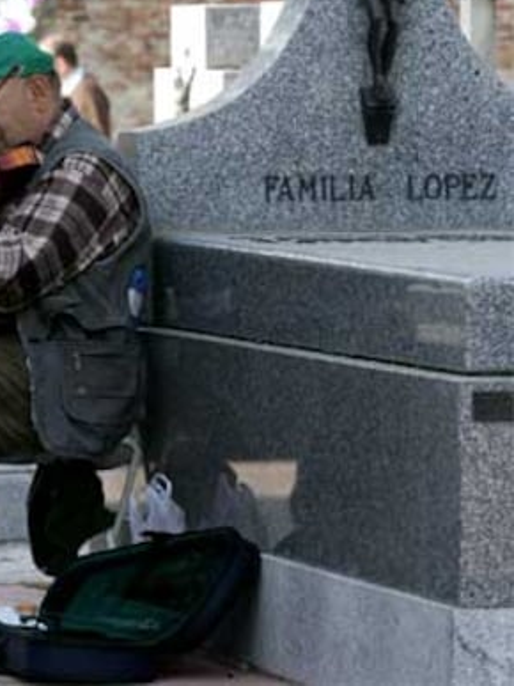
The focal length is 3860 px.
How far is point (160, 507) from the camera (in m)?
9.617
